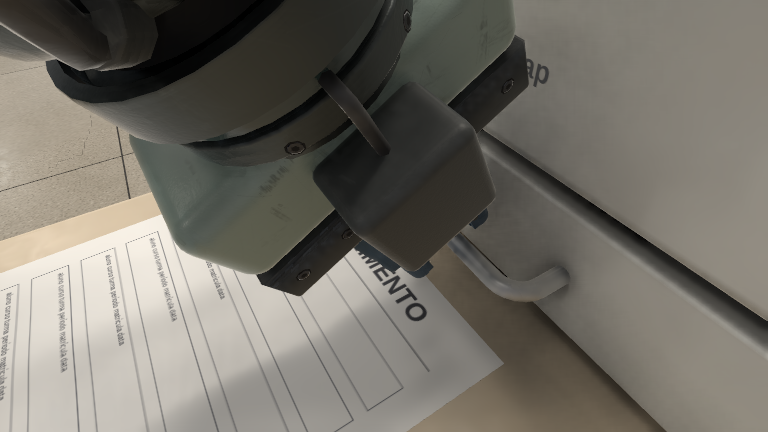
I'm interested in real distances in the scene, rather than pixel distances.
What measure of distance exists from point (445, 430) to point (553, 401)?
5.1 centimetres

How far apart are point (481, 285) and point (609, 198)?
0.322 feet

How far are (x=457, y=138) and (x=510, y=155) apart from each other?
12.9cm

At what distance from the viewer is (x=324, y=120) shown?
0.07 metres

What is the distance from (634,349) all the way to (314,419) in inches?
5.41

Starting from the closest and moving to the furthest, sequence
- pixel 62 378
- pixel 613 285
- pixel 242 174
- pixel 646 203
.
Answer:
pixel 242 174
pixel 646 203
pixel 613 285
pixel 62 378

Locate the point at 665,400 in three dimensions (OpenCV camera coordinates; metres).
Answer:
(0.110, 0.072, 0.160)

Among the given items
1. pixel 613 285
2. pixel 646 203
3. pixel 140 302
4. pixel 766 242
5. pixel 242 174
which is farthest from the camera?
pixel 140 302

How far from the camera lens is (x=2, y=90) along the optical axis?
219.1 centimetres

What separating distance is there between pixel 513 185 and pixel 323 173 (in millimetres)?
128

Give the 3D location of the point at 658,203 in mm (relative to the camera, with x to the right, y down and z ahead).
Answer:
(90, -4, 134)

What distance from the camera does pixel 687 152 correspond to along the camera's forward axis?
120 millimetres

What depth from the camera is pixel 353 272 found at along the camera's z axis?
9.50 inches

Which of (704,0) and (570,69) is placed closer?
(704,0)

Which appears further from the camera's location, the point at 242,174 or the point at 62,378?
the point at 62,378

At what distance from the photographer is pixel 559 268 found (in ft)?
0.60

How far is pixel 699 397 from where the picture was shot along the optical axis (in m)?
0.15

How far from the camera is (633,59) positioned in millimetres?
124

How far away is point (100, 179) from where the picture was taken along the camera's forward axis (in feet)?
5.15

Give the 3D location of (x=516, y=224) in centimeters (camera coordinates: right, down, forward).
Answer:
(6.5, 0.4, 20.1)

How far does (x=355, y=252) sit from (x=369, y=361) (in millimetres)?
72

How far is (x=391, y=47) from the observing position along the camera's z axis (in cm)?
7.5

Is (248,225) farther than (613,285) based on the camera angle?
No
